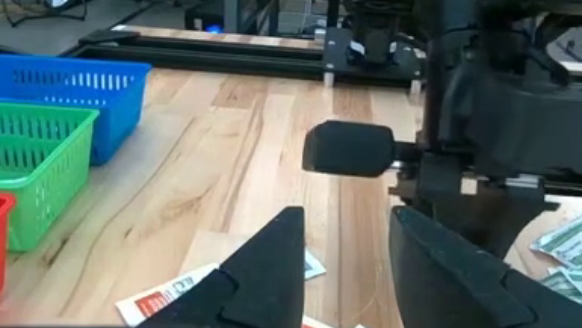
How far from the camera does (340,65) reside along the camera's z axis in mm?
597

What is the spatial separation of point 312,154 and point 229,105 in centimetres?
29.5

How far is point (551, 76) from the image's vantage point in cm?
21.6

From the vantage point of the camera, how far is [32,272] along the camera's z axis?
293mm

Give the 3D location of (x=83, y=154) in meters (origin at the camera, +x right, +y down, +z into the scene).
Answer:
(-0.148, -0.007, 0.355)

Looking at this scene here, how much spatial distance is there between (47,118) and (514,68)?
1.056 feet

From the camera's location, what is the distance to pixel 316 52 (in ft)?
2.128

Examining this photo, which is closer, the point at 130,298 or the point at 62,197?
the point at 130,298

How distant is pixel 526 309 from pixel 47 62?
49.6 cm

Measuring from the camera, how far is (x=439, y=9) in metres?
0.240

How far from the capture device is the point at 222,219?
348 millimetres

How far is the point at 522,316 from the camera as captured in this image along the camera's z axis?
6.0cm

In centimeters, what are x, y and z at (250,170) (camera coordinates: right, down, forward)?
(-3.3, 0.5, 41.0)

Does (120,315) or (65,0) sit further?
(65,0)

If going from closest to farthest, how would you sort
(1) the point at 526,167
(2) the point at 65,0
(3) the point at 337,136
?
(1) the point at 526,167
(3) the point at 337,136
(2) the point at 65,0

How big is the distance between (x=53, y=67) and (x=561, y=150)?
1.443ft

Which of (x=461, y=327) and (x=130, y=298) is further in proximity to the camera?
(x=130, y=298)

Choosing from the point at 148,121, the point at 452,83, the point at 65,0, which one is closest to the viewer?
the point at 452,83

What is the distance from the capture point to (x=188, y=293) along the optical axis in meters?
0.068

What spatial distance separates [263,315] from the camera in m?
0.062

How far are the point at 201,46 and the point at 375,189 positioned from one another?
0.373 metres

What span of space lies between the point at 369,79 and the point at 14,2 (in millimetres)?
3913

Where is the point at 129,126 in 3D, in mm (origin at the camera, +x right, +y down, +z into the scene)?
(-145, -34, 444)
